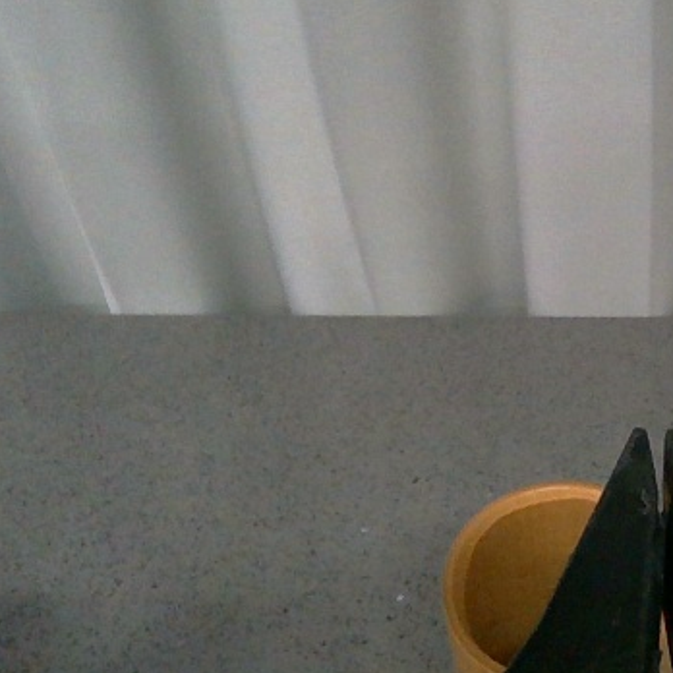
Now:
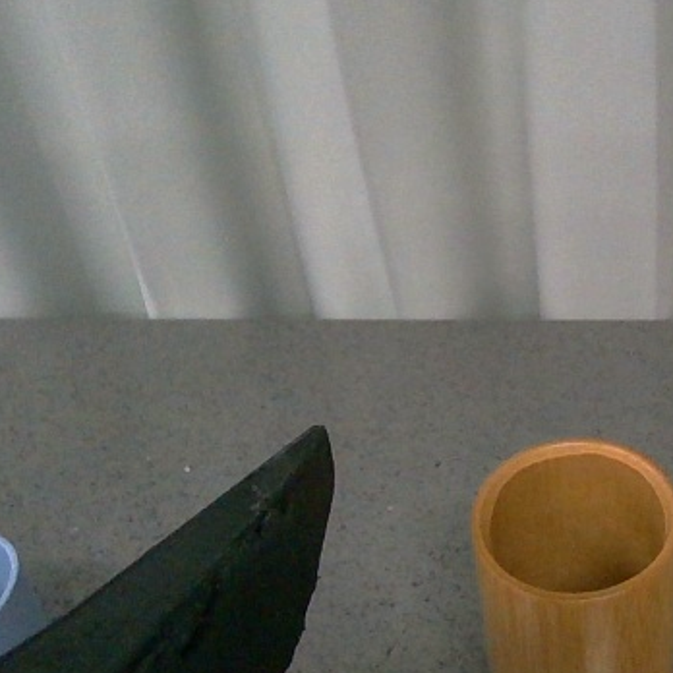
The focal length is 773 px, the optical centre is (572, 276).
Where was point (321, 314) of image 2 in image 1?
[295, 309]
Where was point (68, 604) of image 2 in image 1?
[9, 642]
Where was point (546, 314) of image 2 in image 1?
[533, 310]
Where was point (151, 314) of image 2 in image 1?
[113, 309]
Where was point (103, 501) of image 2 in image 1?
[53, 522]
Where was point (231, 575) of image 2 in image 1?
on the gripper
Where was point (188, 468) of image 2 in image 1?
[147, 484]
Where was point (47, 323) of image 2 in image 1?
[0, 320]
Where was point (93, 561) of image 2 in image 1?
[40, 592]
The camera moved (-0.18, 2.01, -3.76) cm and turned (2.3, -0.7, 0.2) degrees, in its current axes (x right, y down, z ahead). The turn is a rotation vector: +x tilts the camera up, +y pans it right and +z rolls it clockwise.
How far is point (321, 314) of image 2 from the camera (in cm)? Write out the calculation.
Match in image 1: (295, 309)
Lens distortion: small
With the camera's turn undone = (295, 309) rotated by (-2.3, 0.7, -0.2) degrees = (305, 341)
Shift in y = 341 - 314 = 27 px
Pixels from centre = 341 - 276 = 65 px
Depth = (focal length * move down - pixels from centre * move ahead) / shift = (773 * 2.01 - 65 * (-3.76)) / 27 = (1553.73 - (-244.4)) / 27 = 1798.13 / 27 = 66.6 cm
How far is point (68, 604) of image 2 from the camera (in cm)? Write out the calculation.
Match in image 1: (9, 642)
Lens distortion: small
With the camera's turn undone = (9, 642) rotated by (-2.3, 0.7, -0.2) degrees = (14, 679)
Shift in y = 679 - 604 = 75 px
Pixels from centre = 679 - 276 = 403 px
Depth = (focal length * move down - pixels from centre * move ahead) / shift = (773 * 2.01 - 403 * (-3.76)) / 75 = (1553.73 - (-1515.28)) / 75 = 3069.01 / 75 = 40.9 cm
